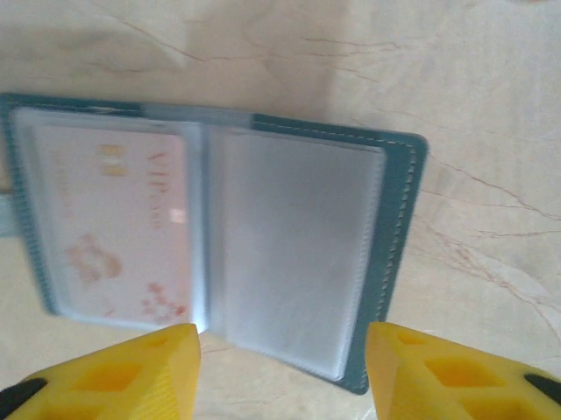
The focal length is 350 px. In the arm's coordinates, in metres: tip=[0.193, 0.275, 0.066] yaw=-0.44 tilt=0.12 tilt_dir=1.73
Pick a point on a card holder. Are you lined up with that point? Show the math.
Card holder: at (254, 227)
Spot straight below the gripper: (287, 273)
Error right in the picture ≈ -0.011 m
Error up in the picture ≈ 0.017 m
Picture right, in the arm's axes = (cos(yaw), sin(yaw)) = (cos(-0.44), sin(-0.44)) = (0.905, -0.426)
Picture up, in the arm's axes = (-sin(yaw), cos(yaw)) = (0.426, 0.905)
Move = error right × picture right + error up × picture up = -0.011 × (0.905, -0.426) + 0.017 × (0.426, 0.905) = (-0.003, 0.020) m
Target = tip + move = (0.193, 0.275) + (-0.003, 0.020) = (0.190, 0.295) m
Length of the move = √((-0.003)² + 0.020²) = 0.02022 m
Lined up (within 0.02 m)? 0.02022 ≥ 0.02, so no
